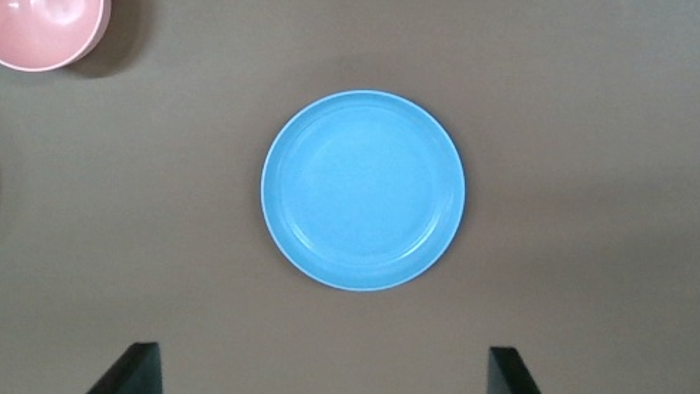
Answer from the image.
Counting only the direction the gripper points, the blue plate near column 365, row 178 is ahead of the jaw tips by 39.5 centimetres.
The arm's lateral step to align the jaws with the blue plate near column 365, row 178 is 1.3 centimetres right.
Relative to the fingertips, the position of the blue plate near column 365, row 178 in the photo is higher.
